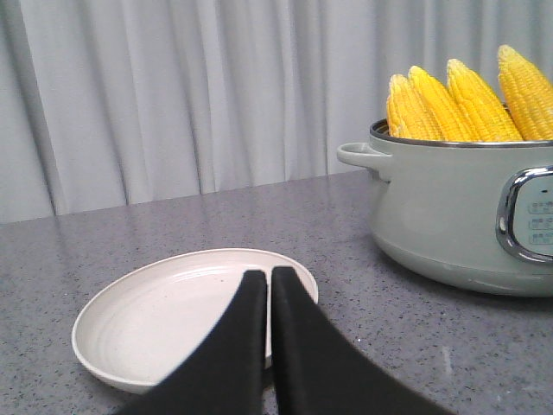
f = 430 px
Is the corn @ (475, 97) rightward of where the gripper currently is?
yep

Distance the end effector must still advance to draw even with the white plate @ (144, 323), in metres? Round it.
0.20 m

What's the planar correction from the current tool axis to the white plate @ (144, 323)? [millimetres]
left by 102 mm and down by 172 mm

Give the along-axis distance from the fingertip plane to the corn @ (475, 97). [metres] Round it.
0.37 m

